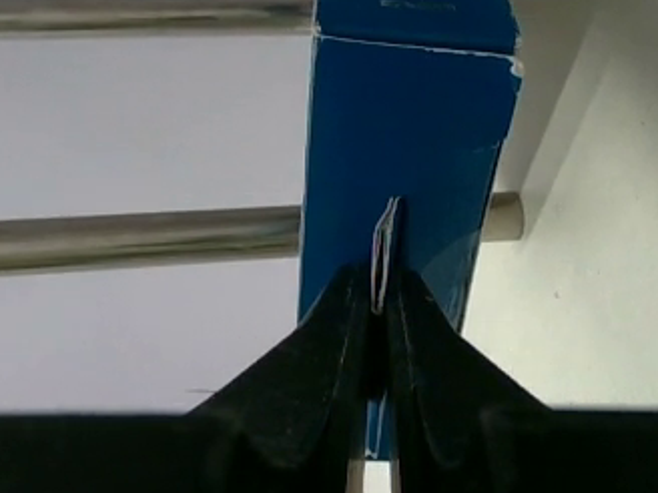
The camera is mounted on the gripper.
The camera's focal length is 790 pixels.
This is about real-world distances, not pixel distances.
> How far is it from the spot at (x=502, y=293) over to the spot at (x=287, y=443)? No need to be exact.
Approx. 36 cm.
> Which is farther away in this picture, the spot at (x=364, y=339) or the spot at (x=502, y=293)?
The spot at (x=502, y=293).
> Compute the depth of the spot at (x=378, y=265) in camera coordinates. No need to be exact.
Approx. 14 cm.
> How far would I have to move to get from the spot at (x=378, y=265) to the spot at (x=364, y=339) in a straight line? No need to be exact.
Approx. 2 cm.
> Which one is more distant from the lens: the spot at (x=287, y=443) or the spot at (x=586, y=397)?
The spot at (x=586, y=397).
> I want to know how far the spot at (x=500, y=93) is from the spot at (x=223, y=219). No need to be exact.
Approx. 26 cm.
